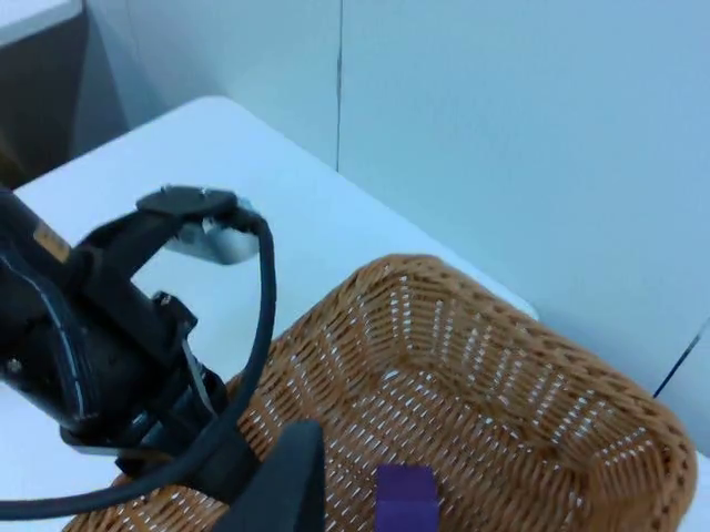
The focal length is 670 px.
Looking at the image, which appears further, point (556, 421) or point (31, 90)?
point (31, 90)

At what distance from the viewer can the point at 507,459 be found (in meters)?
0.532

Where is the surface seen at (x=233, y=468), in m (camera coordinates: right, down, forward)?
(-0.057, 0.087, 0.324)

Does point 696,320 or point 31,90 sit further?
point 31,90

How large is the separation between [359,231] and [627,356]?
11.47 inches

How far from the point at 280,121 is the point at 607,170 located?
41.0cm

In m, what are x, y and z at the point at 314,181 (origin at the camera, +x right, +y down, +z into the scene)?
(-0.045, -0.120, 0.775)

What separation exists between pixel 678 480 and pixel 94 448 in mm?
311

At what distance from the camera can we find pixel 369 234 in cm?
72.2

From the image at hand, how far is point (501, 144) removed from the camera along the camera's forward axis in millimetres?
571

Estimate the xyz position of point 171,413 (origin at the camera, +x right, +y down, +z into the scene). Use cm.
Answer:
(-8.1, 5.7, 30.2)

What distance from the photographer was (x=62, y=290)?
0.260 m

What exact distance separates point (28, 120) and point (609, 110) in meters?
1.052

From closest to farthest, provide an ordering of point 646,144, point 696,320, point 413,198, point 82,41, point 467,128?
point 646,144 → point 696,320 → point 467,128 → point 413,198 → point 82,41

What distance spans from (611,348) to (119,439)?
0.466m

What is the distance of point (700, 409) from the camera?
582 millimetres

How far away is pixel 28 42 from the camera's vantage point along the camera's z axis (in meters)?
1.052

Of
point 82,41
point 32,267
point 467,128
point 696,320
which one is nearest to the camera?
point 32,267

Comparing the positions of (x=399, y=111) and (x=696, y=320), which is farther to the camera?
(x=399, y=111)

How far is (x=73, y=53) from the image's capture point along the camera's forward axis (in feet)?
3.529

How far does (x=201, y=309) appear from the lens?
644 millimetres

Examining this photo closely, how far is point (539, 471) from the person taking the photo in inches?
20.64

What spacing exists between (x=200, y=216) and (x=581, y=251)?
368mm
